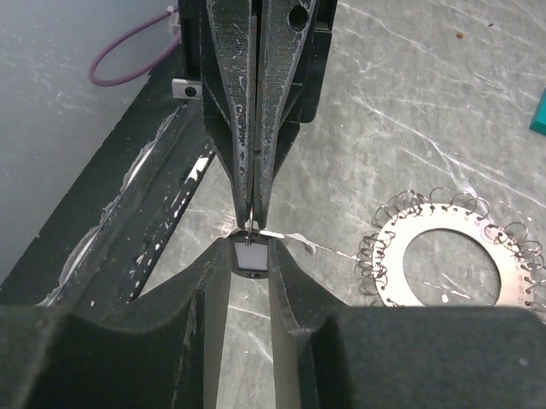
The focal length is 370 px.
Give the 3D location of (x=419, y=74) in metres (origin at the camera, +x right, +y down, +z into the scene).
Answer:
(0.182, -0.163, 0.465)

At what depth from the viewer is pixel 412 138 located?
41.6cm

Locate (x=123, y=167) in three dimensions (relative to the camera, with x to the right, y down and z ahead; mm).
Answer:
(-159, -39, 386)

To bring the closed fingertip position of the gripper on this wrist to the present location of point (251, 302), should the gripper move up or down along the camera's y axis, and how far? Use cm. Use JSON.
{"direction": "down", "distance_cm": 6.9}

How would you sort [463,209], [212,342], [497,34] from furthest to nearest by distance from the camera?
[497,34] > [463,209] > [212,342]

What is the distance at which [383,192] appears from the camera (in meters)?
0.382

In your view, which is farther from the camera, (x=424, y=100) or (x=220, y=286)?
(x=424, y=100)

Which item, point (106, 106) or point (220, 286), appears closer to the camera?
point (220, 286)

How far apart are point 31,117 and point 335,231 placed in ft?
1.214

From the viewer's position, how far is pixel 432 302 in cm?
32.9

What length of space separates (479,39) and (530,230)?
281mm

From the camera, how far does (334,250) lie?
352 mm

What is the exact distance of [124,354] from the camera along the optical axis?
0.044 meters

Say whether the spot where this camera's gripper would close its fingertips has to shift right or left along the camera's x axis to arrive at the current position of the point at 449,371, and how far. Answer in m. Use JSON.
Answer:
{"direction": "right", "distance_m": 0.025}

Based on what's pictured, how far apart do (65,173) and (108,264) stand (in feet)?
0.391

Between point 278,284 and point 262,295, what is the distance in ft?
0.785

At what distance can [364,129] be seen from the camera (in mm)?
422

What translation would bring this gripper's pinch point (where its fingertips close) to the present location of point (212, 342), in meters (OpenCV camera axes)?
(-0.005, 0.017, -0.055)

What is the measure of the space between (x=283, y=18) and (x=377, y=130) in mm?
302

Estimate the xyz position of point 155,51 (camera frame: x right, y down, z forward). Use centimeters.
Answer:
(-15.2, -19.9, 47.3)

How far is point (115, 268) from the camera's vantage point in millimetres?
337

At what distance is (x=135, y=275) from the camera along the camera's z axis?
33.5cm

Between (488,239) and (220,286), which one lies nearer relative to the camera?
(220,286)

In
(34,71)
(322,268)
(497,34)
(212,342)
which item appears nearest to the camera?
(212,342)

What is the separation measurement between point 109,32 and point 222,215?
32.1 centimetres

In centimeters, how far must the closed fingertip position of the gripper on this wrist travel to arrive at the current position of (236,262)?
0.9

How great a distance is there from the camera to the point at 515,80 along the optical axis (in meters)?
0.462
